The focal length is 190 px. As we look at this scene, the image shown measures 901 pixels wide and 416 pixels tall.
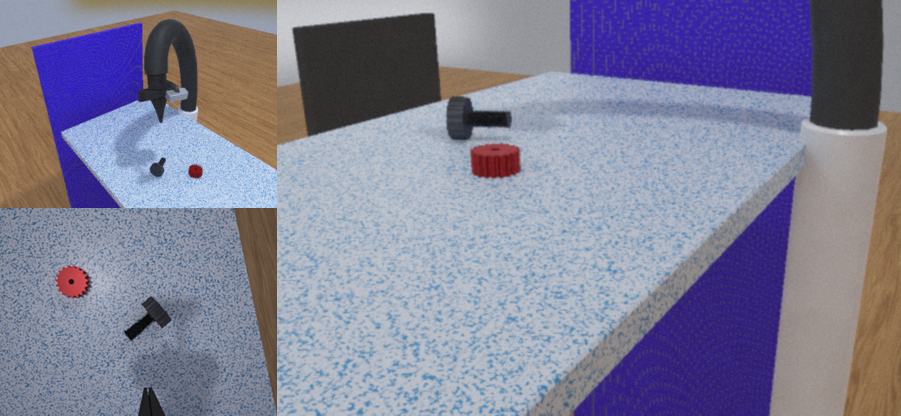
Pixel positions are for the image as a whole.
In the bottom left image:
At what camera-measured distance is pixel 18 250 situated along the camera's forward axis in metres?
0.29

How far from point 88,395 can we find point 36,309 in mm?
166

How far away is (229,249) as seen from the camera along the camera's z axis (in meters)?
0.31

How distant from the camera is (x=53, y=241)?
293 mm

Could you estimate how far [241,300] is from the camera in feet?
1.04

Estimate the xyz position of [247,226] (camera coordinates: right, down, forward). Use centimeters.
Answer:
(63.0, -49.3, 114.8)

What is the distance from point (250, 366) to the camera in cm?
32.8

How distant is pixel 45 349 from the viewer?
1.010 feet

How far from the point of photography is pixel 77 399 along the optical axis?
0.32 meters

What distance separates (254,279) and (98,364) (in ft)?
3.89

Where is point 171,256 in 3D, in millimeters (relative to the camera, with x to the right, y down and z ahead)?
(52, -85, 305)

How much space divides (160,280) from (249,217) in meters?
1.14

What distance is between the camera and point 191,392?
327mm

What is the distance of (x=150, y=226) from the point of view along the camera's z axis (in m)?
0.30

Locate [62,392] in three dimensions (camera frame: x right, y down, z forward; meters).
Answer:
(-0.129, 0.137, 0.316)

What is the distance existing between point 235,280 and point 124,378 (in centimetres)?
24.1
